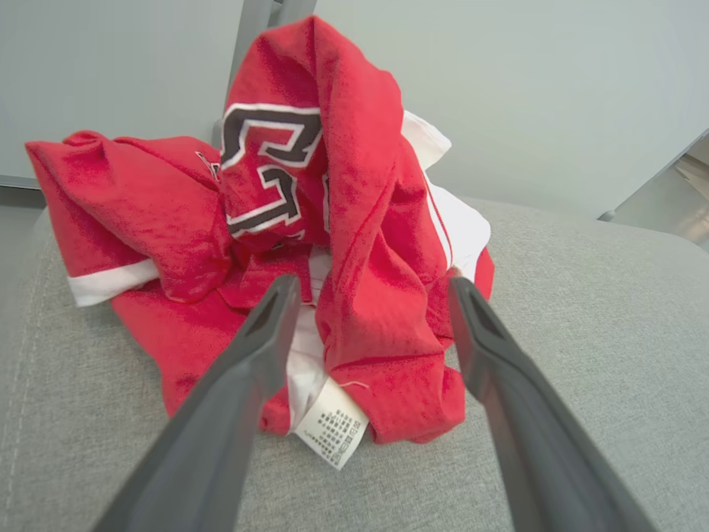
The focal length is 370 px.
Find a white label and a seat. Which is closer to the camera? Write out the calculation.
White label: pixel (331, 425), depth ~ 15.6 cm
Seat: pixel (596, 348), depth ~ 31.8 cm
Compare the depths: 15.6 < 31.8
Closer to the camera: white label
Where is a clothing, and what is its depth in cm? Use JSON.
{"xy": [344, 173], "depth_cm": 12.0}
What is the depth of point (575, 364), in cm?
29.2
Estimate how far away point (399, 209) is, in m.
0.142
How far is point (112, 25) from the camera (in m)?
0.417
